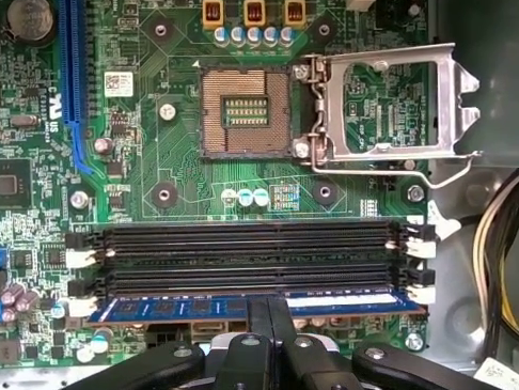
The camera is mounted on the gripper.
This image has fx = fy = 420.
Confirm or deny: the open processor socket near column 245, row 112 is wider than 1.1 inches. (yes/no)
Yes.
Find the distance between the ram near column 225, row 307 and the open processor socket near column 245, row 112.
The distance is about 3.4 inches.
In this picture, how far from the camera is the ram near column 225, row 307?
Approximately 7.1 inches.
